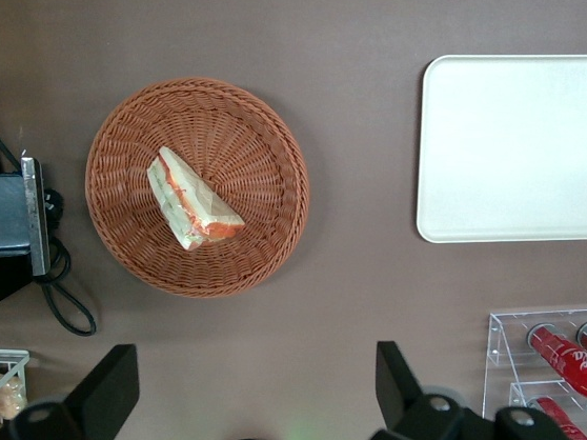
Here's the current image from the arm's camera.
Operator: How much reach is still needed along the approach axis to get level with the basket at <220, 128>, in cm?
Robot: 41.5
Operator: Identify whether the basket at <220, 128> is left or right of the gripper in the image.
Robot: left
